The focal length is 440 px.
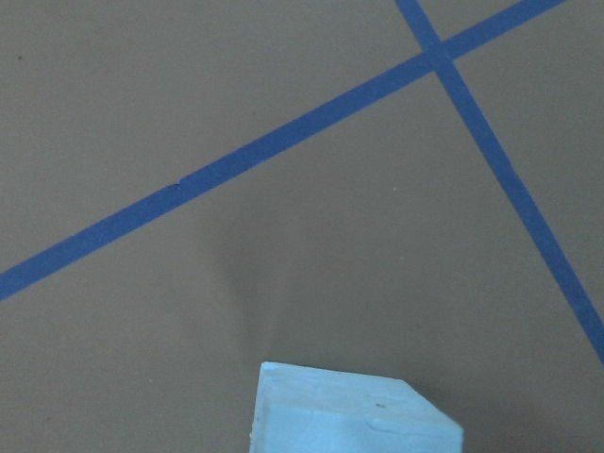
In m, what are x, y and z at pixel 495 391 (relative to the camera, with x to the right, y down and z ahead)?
(0.086, 0.072, 0.194)

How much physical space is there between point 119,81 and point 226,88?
0.146ft

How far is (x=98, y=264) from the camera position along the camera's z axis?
0.179 m

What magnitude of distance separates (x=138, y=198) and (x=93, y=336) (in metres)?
0.059

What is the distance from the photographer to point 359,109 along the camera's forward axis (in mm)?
196

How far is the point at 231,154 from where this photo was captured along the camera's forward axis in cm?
18.8

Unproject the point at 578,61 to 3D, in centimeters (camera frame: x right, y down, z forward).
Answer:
(13.2, -8.0, 20.9)

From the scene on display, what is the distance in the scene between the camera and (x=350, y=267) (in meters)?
0.191

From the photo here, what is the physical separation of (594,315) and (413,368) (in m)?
0.089

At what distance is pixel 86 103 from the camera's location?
7.20 inches

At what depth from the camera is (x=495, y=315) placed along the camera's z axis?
19.7cm

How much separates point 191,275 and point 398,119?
0.374 feet

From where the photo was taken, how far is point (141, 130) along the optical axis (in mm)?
185

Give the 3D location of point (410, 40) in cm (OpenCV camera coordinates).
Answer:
(4.9, -8.6, 20.0)

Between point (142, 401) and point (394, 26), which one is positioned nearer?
point (142, 401)

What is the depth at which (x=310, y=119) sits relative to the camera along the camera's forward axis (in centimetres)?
19.3

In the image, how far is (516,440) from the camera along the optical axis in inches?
7.63

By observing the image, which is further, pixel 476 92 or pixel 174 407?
pixel 476 92

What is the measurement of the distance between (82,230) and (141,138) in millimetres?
45

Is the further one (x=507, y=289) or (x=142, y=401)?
(x=507, y=289)

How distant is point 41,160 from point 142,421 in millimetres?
114
